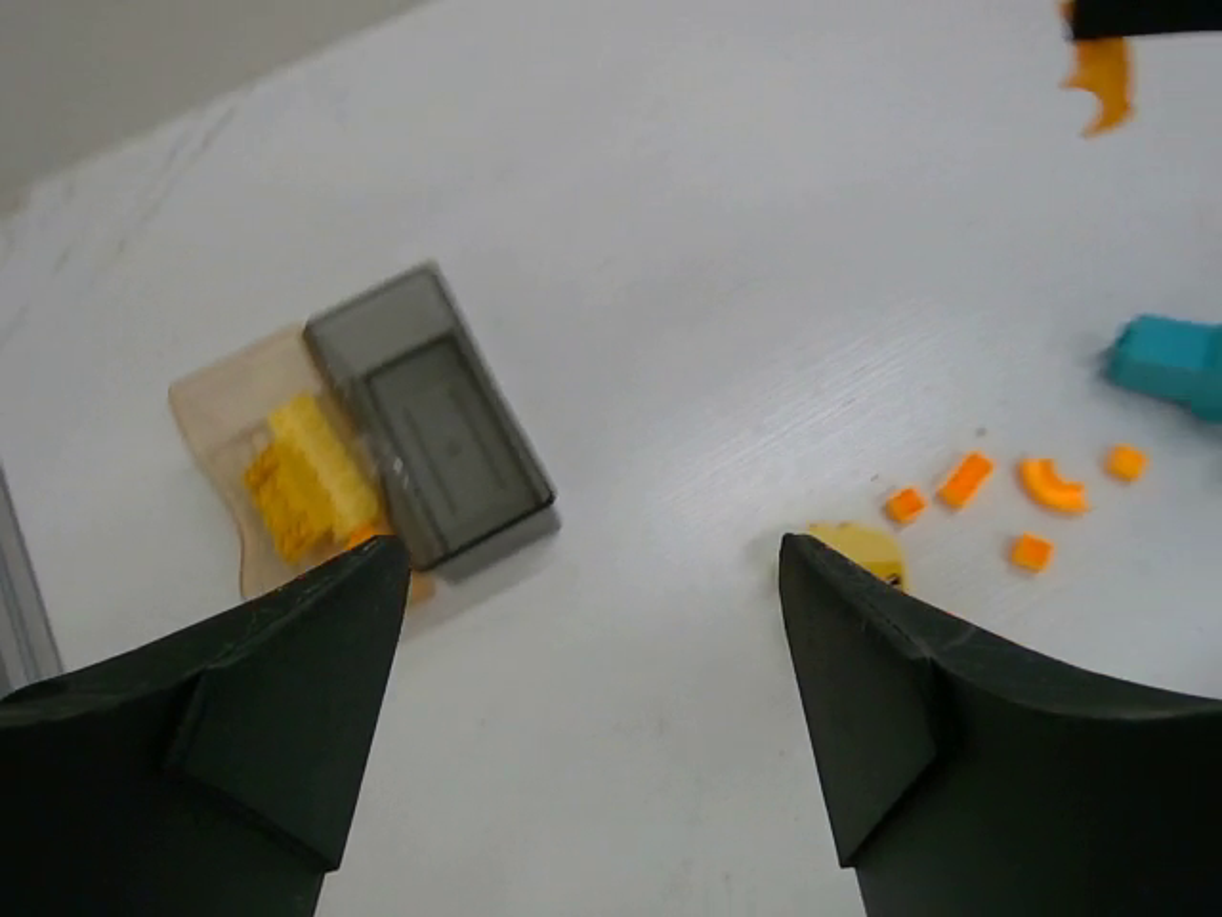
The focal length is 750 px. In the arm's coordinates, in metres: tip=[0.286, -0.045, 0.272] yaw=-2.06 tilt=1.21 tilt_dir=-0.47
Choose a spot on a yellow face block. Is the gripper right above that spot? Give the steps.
Yellow face block: at (871, 549)
Where the gripper would land: (634, 656)
Error right in the picture ≈ 0.126 m
Error up in the picture ≈ 0.051 m
Picture right, in the arm's axes = (cos(yaw), sin(yaw)) = (cos(-2.06), sin(-2.06)) = (-0.470, -0.883)
Picture up, in the arm's axes = (-sin(yaw), cos(yaw)) = (0.883, -0.470)
Move = error right × picture right + error up × picture up = 0.126 × (-0.470, -0.883) + 0.051 × (0.883, -0.470) = (-0.014, -0.135) m
Target = tip + move = (0.286, -0.045) + (-0.014, -0.135) = (0.272, -0.180) m
Distance to move = √((-0.014)² + (-0.135)²) = 0.136 m
Lined up (within 0.02 m)? 0.136 ≥ 0.02, so no
